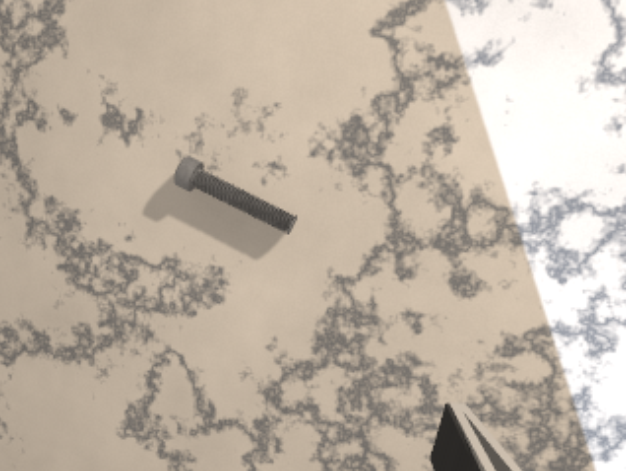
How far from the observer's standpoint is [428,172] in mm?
178

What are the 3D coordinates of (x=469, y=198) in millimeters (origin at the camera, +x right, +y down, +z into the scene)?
(53, -13, 178)

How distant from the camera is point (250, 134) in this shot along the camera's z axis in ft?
0.601

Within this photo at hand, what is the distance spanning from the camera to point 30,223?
19.8 cm

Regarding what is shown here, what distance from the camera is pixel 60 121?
0.191 metres

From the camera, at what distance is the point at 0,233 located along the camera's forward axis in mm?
201

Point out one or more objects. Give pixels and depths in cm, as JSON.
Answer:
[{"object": "bolt", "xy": [231, 194], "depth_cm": 17.8}]

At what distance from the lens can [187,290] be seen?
19.4 cm

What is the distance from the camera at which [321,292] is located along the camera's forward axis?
18.8 cm

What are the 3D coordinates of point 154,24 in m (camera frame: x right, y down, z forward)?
(-0.062, -0.082, 0.182)

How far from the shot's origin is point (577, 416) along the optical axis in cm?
18.4
